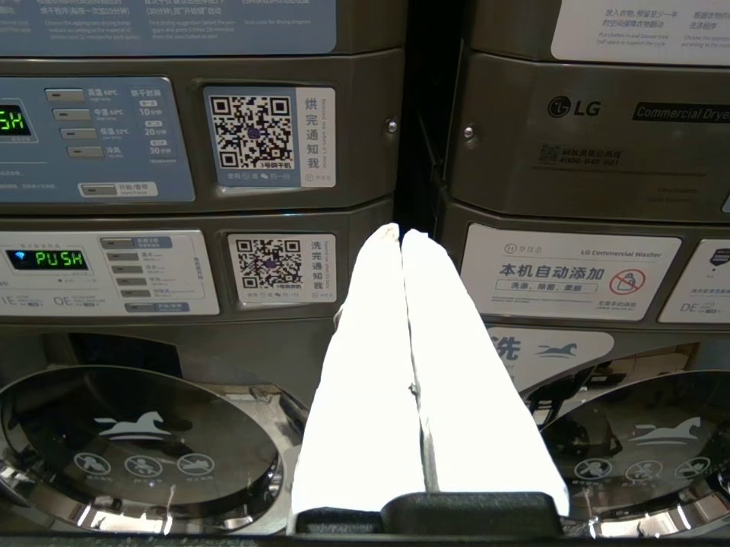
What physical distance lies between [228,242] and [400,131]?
7.25 inches

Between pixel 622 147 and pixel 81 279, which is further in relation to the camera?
pixel 81 279

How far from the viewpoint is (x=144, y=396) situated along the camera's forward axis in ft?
2.043

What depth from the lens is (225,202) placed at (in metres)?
0.427

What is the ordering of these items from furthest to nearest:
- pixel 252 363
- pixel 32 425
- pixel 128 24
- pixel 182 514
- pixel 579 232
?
pixel 182 514, pixel 32 425, pixel 252 363, pixel 579 232, pixel 128 24

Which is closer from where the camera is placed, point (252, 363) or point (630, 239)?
point (630, 239)

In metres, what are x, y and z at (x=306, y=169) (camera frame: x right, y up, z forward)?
(-0.049, 0.087, 0.417)

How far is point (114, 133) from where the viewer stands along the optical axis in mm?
382

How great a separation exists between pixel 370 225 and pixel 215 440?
0.403 m

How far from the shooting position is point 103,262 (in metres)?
0.459

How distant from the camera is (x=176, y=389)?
2.008 ft

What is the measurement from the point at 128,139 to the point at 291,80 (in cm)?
13.6

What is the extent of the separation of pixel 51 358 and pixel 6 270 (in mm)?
147

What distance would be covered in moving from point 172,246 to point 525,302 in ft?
1.138

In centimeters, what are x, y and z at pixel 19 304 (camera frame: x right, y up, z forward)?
(-34.8, -3.1, 49.3)

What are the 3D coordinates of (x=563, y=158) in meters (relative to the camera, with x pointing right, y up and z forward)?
(0.160, 0.093, 0.407)

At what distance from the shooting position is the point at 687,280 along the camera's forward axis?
485 mm

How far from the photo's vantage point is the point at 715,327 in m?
0.526

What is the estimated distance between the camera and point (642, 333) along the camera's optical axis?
53.2cm

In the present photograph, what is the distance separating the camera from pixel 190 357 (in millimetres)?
568

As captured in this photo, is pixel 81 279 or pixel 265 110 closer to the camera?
pixel 265 110

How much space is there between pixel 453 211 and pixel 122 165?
28.8cm

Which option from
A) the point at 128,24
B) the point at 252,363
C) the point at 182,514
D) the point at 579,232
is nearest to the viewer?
the point at 128,24
